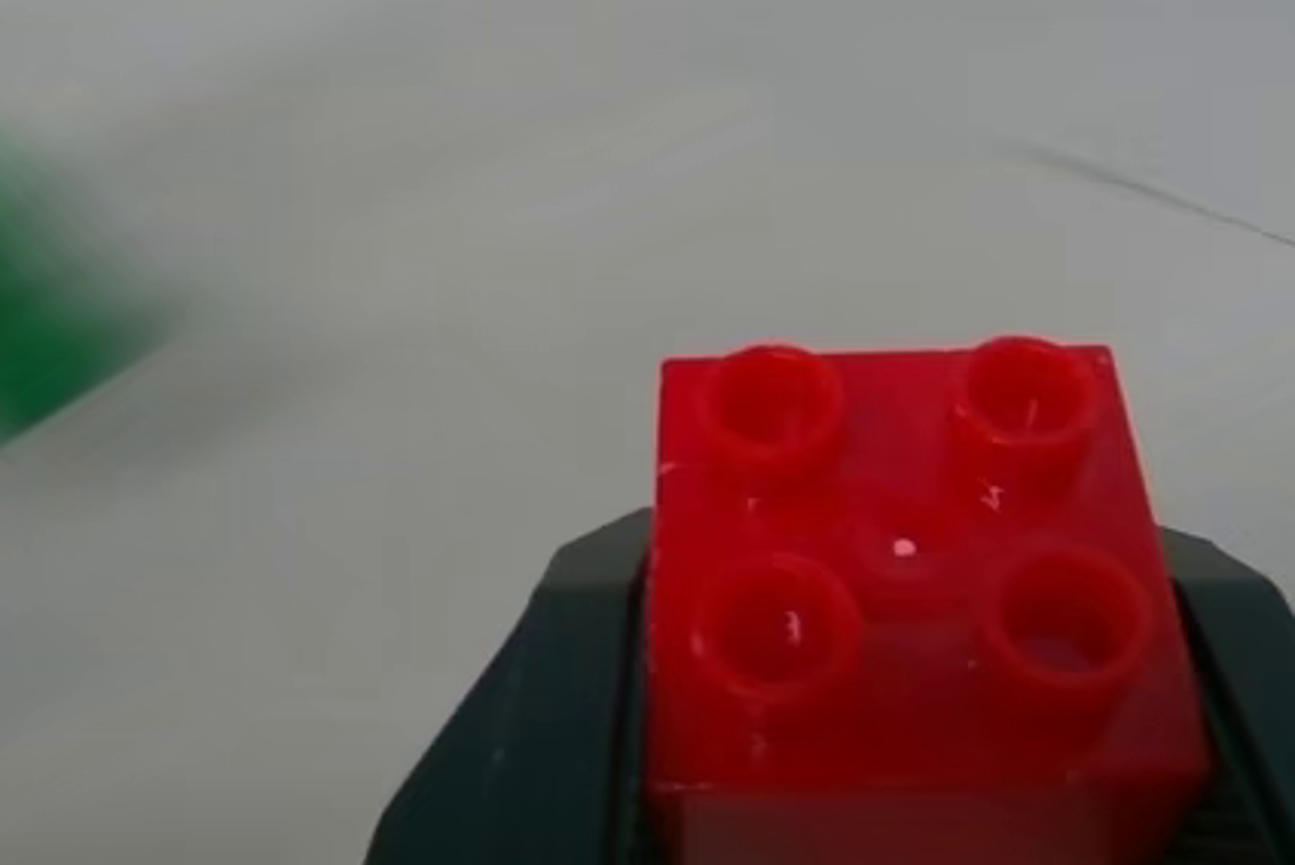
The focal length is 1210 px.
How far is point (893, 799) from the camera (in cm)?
6.5
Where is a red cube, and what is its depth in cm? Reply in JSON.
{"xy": [926, 747], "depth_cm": 6.5}
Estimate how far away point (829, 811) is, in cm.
6.6
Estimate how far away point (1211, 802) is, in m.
0.065
